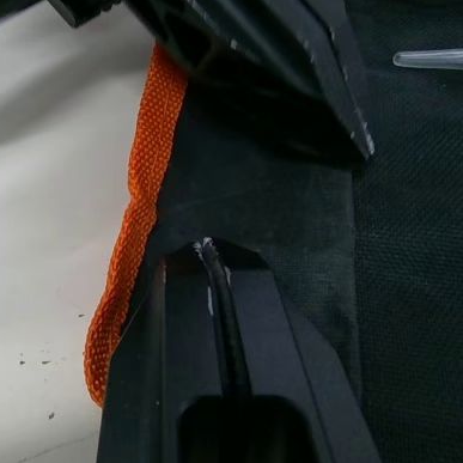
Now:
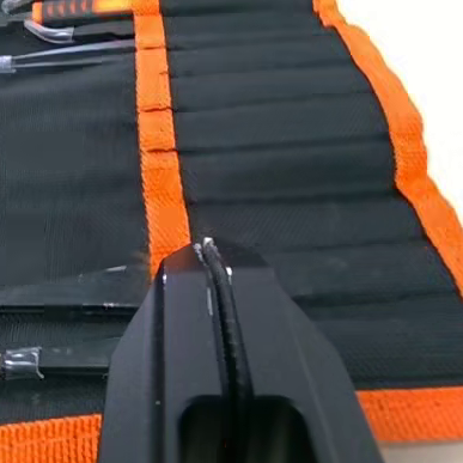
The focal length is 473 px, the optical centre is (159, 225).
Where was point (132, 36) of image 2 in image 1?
out of view
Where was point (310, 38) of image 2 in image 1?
out of view
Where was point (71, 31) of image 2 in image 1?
out of view
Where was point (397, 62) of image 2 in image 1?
out of view
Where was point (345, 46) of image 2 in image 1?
out of view
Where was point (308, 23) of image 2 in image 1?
out of view
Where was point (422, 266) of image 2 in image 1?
out of view
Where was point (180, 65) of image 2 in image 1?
out of view
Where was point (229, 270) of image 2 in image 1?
on the gripper
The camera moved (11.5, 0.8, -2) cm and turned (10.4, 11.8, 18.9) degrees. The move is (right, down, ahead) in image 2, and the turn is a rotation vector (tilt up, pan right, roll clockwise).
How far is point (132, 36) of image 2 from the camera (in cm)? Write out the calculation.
Match in image 1: out of view, so can't triangulate
Depth by eye ≈ 17.0 cm
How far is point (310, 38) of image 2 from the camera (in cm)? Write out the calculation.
Match in image 1: out of view, so can't triangulate
Depth by eye ≈ 16.3 cm
